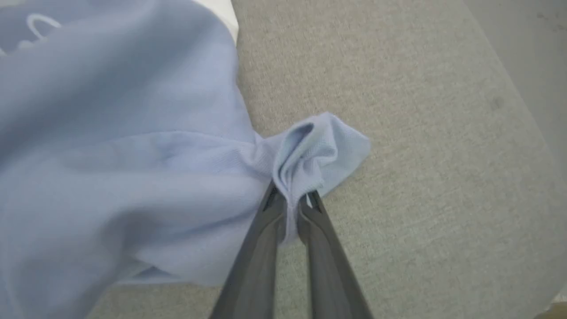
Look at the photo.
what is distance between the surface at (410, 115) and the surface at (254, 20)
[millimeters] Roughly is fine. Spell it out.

one hundred thirty millimetres

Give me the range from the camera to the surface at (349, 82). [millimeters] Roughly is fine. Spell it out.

one hundred fifty millimetres

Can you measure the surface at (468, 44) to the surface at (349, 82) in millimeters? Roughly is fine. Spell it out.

one hundred five millimetres

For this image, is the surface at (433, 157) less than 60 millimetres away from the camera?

no

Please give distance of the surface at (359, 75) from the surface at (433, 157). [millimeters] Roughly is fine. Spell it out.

seventy-two millimetres

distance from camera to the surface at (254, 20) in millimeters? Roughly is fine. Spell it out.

one hundred sixty millimetres

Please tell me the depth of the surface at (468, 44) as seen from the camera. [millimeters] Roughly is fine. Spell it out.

one hundred sixty-four millimetres

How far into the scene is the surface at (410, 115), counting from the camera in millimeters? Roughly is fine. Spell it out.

one hundred forty-four millimetres

